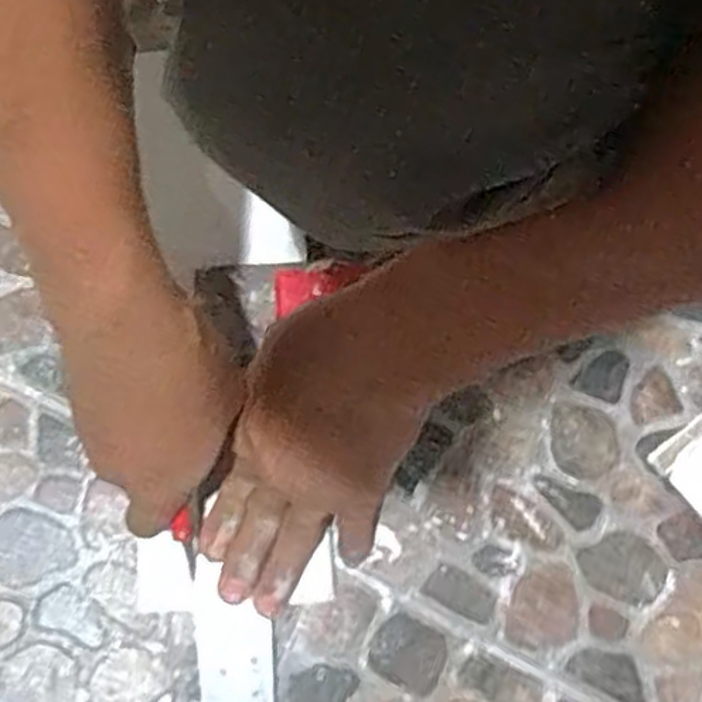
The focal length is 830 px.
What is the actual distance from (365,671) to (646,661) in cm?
14.7

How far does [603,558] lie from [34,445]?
0.317 m

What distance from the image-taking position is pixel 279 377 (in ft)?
1.267

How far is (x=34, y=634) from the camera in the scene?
0.454 meters

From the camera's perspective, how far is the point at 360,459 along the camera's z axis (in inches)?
15.20

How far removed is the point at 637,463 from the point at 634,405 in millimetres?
32

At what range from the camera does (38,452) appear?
18.55 inches

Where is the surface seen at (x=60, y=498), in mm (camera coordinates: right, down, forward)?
(-160, 75, 468)

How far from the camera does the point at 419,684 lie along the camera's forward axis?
0.471 m

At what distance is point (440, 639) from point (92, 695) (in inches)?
7.00

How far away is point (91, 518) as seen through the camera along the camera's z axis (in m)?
0.467

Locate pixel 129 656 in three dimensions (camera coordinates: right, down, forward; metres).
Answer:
(-0.115, 0.147, 0.456)

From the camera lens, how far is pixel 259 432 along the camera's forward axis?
1.293ft

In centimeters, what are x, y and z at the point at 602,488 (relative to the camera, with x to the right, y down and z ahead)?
(13.7, 6.9, 50.2)

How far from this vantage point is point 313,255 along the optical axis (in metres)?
0.484

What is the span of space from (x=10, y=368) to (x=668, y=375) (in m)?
0.384

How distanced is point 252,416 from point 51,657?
0.567ft

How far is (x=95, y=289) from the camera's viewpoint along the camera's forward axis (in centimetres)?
29.4
